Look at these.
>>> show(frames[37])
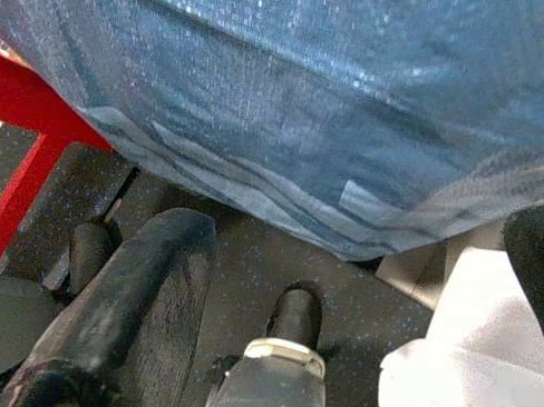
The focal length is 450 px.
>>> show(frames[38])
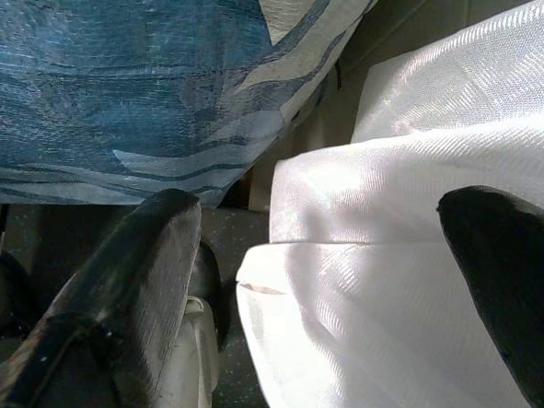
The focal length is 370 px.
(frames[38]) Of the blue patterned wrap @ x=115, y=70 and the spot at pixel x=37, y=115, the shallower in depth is the blue patterned wrap @ x=115, y=70.
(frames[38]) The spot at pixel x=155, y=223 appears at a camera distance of 76 millimetres.
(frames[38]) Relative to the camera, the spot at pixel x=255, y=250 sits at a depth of 316 millimetres.
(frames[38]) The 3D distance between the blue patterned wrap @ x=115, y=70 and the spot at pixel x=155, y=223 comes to 88 millimetres.
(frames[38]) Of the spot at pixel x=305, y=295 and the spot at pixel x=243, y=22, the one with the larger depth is the spot at pixel x=305, y=295.
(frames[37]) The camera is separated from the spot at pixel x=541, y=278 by 86 millimetres.
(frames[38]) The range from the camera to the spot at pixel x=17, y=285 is 604 millimetres.
